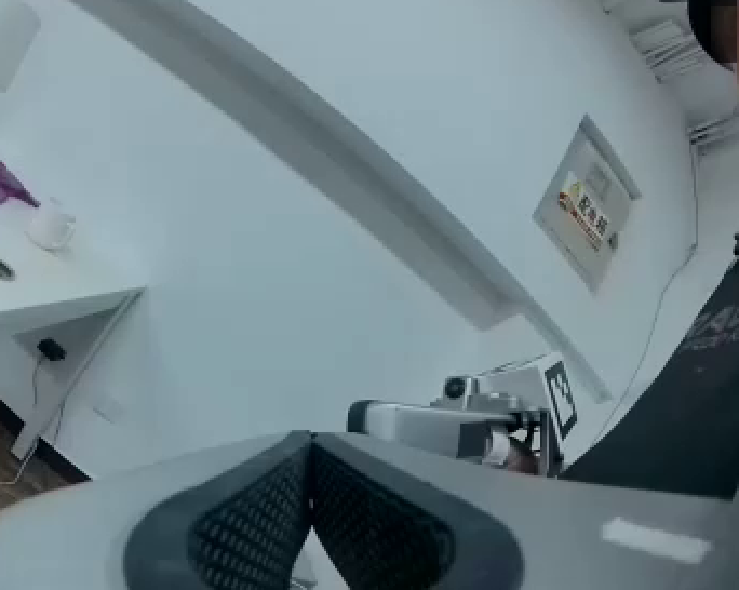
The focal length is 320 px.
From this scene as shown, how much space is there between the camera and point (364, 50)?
78.0 centimetres

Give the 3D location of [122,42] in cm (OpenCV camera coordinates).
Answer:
(-75.9, -82.1, 68.4)

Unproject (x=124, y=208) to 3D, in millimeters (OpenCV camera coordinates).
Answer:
(-696, -247, 754)

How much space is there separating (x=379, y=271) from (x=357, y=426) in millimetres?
845

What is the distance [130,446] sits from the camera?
80.5 centimetres

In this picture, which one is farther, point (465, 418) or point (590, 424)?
point (590, 424)

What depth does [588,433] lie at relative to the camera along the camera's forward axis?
1.35 meters

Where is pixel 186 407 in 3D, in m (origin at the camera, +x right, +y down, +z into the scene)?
(-0.532, 0.347, 0.856)

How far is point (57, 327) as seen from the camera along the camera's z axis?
69.9 centimetres

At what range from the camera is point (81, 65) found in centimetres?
64.7

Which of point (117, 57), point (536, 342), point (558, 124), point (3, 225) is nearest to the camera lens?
point (3, 225)

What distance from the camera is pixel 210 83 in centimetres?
80.0

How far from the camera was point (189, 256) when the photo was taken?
2.717ft

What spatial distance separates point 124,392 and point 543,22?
1.97 m

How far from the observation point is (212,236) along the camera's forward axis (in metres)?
0.84

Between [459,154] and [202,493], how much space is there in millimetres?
985

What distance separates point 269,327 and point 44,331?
70.7 cm

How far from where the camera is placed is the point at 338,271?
967 mm

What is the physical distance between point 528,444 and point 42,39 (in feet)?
5.21

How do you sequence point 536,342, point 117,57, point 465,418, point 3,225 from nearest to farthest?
point 465,418 < point 3,225 < point 117,57 < point 536,342

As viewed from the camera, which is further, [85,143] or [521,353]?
[521,353]

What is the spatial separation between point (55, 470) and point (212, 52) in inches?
58.44

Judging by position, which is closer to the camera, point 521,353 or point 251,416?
point 251,416
